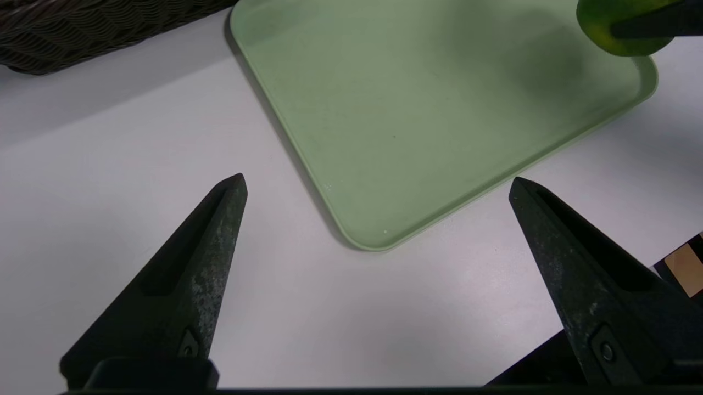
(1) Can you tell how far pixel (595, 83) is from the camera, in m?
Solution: Approx. 0.370 metres.
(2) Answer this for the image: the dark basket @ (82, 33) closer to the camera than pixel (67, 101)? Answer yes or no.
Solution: Yes.
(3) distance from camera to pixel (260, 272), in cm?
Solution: Approx. 29.5 centimetres.
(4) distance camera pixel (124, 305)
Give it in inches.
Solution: Approx. 2.8 inches.
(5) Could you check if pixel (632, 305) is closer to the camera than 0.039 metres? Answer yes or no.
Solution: No.
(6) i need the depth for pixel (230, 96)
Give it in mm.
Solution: Approx. 322 millimetres.
